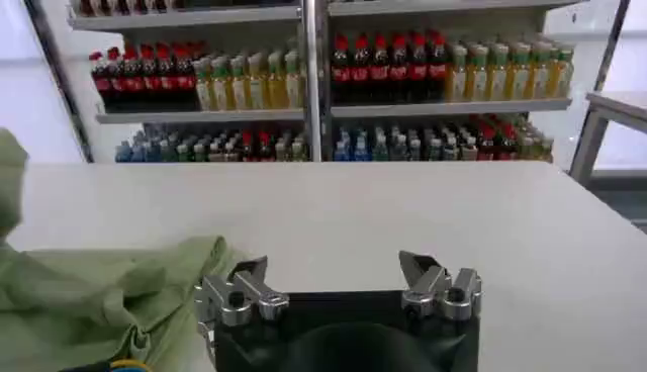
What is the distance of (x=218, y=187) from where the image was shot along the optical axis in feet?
1.90

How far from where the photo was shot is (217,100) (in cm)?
133.9

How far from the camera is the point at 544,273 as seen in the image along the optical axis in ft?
1.18

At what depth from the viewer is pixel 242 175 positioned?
2.033ft

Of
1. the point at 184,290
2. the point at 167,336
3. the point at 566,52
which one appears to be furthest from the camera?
the point at 566,52

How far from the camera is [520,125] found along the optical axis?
1.44 meters

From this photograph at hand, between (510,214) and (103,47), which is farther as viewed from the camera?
(103,47)

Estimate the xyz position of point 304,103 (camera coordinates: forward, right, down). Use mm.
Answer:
(1319, -90, -350)

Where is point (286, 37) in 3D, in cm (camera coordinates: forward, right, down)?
(149.2, -18.4, -69.1)

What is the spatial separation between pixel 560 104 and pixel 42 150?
9.544ft

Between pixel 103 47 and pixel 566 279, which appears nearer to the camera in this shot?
pixel 566 279

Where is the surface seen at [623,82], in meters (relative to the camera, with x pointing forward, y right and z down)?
(1.796, 1.602, -0.596)

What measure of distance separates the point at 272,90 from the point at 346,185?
0.88 meters

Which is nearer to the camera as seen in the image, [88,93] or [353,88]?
[353,88]

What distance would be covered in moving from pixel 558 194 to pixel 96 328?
61.2cm

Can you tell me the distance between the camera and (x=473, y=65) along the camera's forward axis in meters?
1.22

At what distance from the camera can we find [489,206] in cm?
48.4

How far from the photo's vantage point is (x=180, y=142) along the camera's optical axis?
5.015ft

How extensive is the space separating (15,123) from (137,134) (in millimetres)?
1219

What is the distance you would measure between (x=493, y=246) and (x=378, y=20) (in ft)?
4.23

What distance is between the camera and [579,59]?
1.59 metres

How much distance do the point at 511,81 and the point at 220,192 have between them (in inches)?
45.94

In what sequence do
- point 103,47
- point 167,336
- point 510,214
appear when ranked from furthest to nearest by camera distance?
1. point 103,47
2. point 510,214
3. point 167,336
